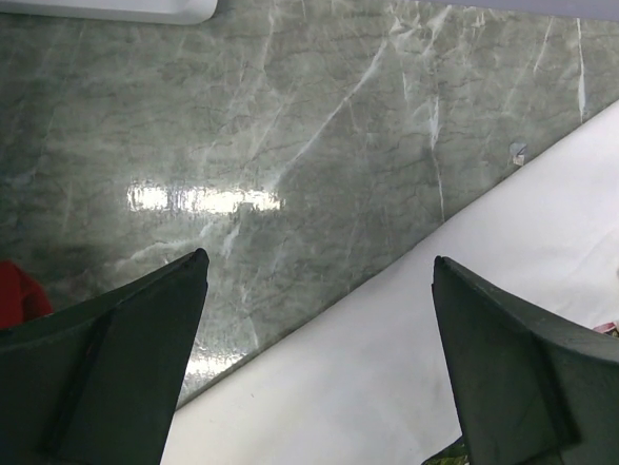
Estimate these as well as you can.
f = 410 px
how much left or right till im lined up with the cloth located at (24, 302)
13.5 centimeters left

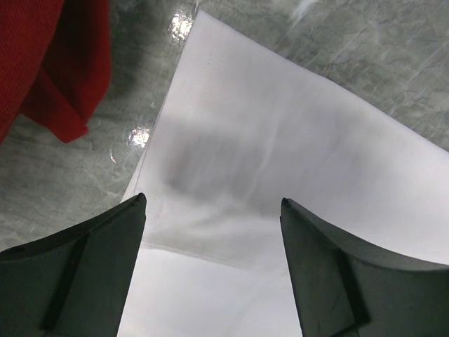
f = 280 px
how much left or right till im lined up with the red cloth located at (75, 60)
5.5 centimeters left

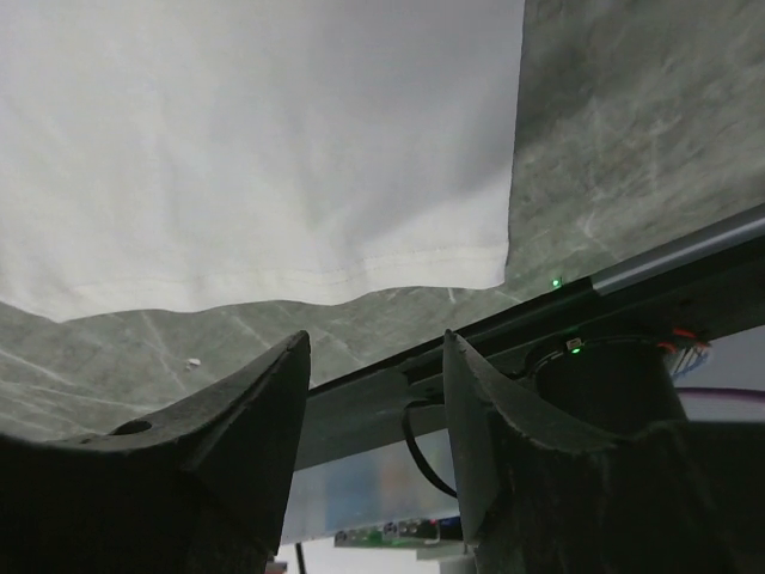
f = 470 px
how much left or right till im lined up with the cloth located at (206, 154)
5.1 centimeters left

